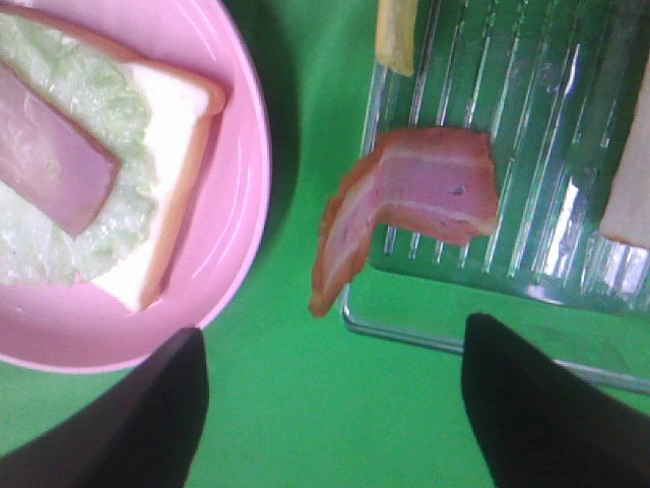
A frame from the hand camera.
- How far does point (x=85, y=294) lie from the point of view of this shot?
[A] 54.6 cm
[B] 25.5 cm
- B
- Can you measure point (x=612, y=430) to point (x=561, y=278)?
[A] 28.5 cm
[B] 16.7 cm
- B
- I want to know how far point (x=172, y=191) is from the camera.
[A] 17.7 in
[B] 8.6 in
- B
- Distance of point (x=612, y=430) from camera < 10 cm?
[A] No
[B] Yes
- B
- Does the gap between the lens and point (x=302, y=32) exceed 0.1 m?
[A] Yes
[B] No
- A
